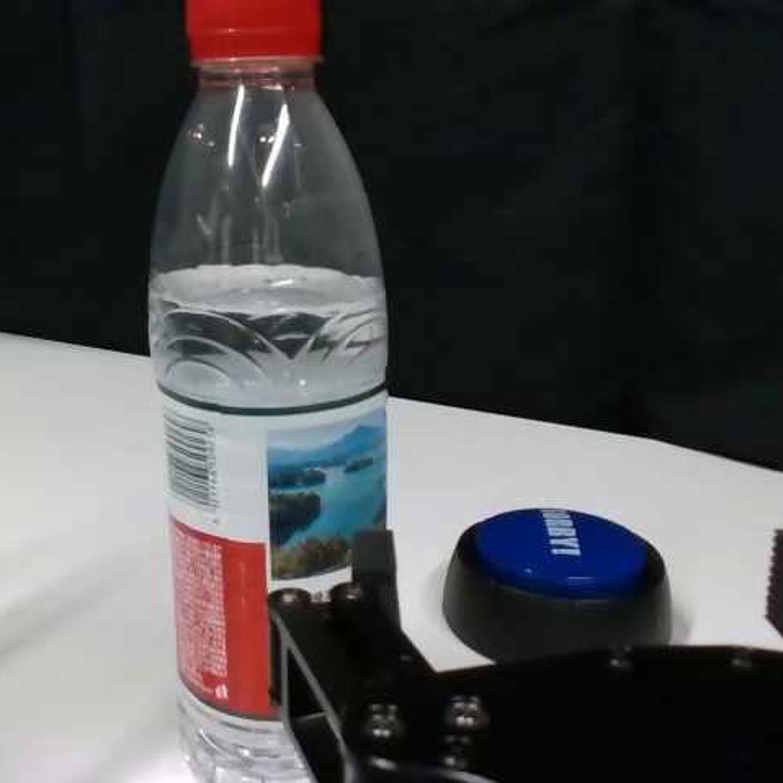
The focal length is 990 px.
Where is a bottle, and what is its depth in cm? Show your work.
Location: (265, 286)
Edge pixels: (162, 392), (384, 392)
Apparent size = 384 - 162 = 222 px
True size ≈ 5.8 cm
Distance from the camera = focal length · true size / apparent size = 990 · 5.8 / 222 = 25.9 cm
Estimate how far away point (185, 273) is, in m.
0.240
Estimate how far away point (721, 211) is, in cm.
54.0
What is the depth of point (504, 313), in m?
0.623
